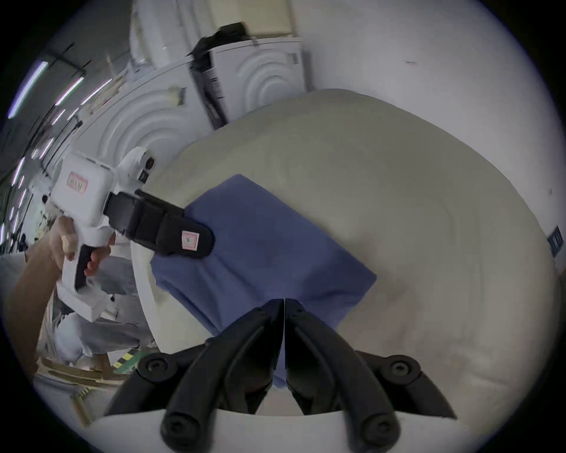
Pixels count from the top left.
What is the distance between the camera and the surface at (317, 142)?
~0.360 meters.
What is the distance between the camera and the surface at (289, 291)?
~0.182 meters.
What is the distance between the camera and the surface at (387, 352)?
~0.132 meters.
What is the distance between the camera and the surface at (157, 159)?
~0.492 meters.
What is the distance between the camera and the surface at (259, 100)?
~0.656 meters.
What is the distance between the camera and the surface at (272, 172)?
~0.315 meters.
